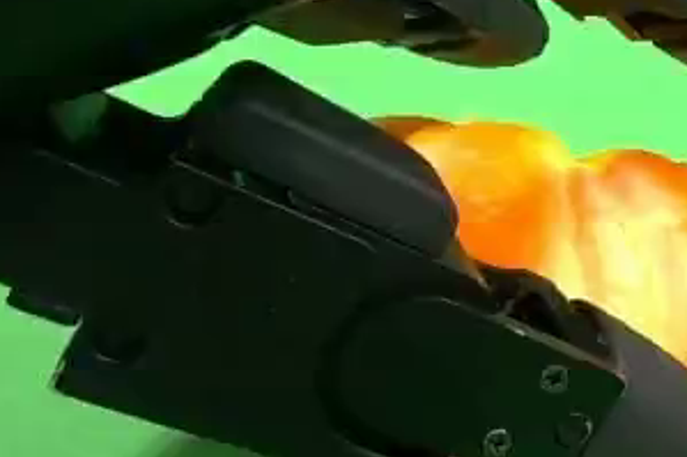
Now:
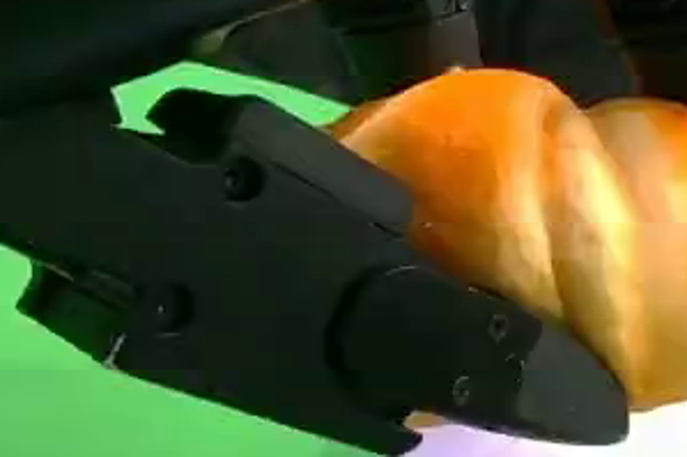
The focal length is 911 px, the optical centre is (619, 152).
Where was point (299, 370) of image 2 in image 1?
on the gripper
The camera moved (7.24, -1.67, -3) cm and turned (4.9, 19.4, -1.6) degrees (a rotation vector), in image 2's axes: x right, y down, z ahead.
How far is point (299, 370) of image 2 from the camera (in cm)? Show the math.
In image 1: it moves with the camera, so can't triangulate
Estimated depth ≈ 8.7 cm
